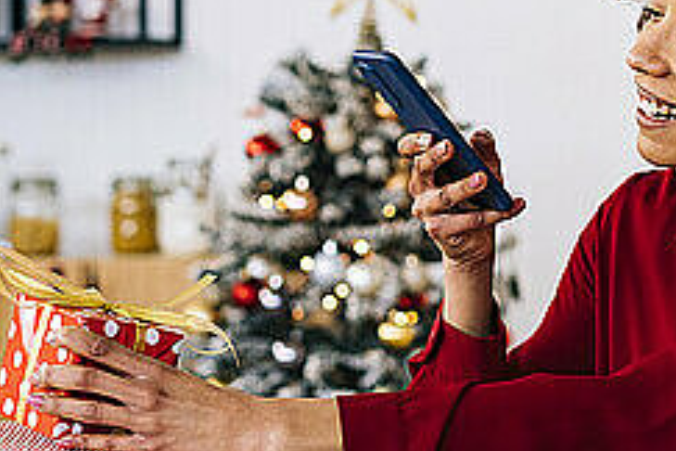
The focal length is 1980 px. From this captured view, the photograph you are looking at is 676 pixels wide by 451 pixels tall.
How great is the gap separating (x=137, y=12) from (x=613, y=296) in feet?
7.96

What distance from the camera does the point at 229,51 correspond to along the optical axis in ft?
13.5

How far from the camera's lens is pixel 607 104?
3.81 m

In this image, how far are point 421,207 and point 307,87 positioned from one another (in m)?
1.66

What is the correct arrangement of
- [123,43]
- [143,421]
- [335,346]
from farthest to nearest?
1. [123,43]
2. [335,346]
3. [143,421]

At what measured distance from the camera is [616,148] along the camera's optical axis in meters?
3.82

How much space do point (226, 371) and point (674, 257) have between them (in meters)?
1.60

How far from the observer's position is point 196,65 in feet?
13.6

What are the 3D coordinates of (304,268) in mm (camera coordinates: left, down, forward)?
(54, 70, 3248)

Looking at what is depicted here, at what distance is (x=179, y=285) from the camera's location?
3837 mm

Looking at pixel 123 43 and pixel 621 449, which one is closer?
pixel 621 449

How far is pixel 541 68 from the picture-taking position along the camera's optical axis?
12.7 ft

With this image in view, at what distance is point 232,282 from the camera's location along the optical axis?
331 centimetres

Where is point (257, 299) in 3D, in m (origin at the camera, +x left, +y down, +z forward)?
(0.13, 0.12, 3.28)

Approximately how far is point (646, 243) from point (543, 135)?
6.56ft

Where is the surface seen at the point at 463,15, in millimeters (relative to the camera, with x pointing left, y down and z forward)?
(-249, -418, 3921)

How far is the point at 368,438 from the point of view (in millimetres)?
1368

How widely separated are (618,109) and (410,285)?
79 centimetres

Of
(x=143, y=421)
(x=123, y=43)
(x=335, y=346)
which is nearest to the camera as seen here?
(x=143, y=421)

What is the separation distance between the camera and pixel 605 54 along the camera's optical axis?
3819mm

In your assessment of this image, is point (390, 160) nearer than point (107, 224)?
Yes

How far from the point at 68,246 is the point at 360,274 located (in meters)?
1.21

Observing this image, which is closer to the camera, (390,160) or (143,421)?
(143,421)
